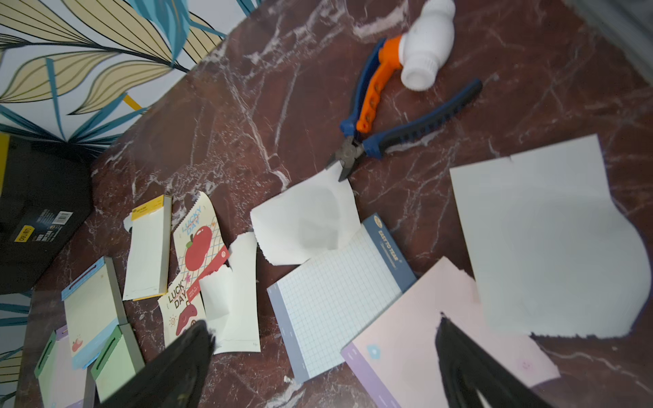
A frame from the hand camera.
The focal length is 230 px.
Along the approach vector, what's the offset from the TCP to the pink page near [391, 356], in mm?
54 mm

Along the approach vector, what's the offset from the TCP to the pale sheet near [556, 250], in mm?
73 mm

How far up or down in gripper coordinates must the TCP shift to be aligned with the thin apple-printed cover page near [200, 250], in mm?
114 mm down

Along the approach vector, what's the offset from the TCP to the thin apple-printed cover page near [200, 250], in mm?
195 mm

